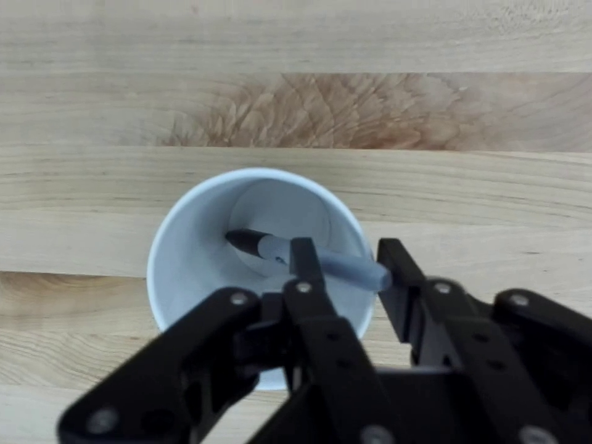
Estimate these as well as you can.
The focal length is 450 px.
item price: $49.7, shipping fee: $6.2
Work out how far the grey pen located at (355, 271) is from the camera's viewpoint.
Around 16.2 centimeters.
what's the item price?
$49.7
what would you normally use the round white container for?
holding drinks
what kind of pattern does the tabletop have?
it has wood grain running across it in light and darker brown strips.
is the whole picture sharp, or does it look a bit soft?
it looks a bit soft and slightly blurry overall.
